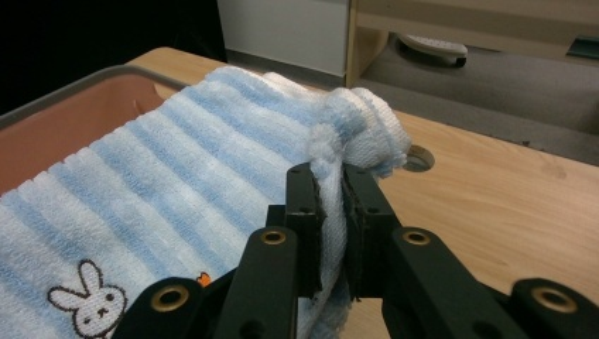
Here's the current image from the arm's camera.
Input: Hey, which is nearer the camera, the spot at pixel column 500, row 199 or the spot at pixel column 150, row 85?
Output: The spot at pixel column 500, row 199
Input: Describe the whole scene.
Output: A black two-fingered gripper is over a light wooden table, with a blue and white striped towel that has a bunny on it. The towel drapes over a pinkish-brown bin on the left. Behind the table are a grey floor and what looks like part of a wheeled chair base.
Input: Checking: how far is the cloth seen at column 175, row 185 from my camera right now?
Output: 0.134 m
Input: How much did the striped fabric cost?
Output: Can't tell from the photo.
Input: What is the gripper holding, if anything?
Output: It is holding a pinched fold of a blue and white towel.
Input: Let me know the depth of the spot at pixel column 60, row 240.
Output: 0.101 m
